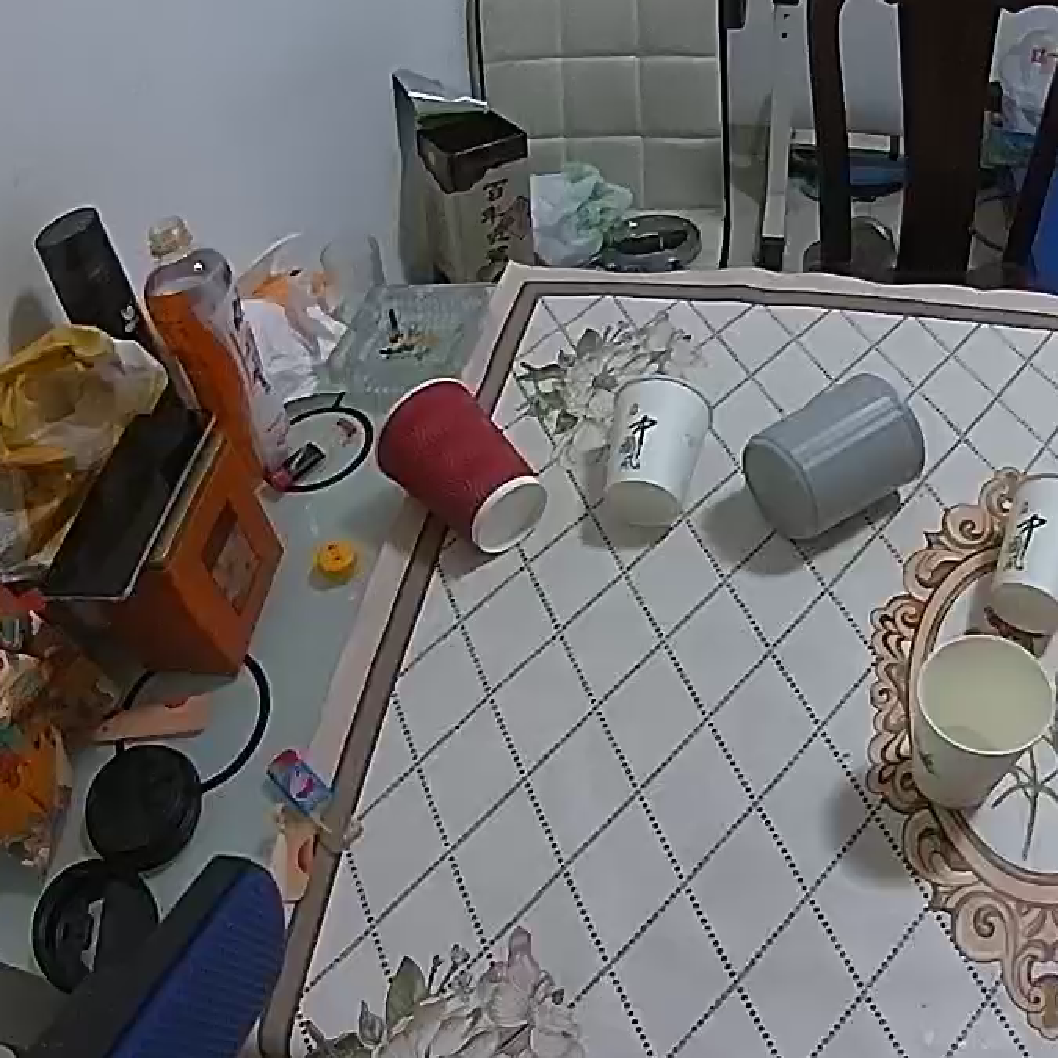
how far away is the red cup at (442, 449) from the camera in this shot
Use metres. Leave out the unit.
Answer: 0.641
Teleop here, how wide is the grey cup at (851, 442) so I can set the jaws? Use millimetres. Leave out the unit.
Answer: 80
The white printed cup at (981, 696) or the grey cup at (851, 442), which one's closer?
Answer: white printed cup
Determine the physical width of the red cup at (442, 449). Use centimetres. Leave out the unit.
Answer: 7.2
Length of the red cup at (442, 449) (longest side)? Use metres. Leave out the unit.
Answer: 0.132
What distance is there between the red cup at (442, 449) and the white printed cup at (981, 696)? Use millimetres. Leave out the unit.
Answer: 385
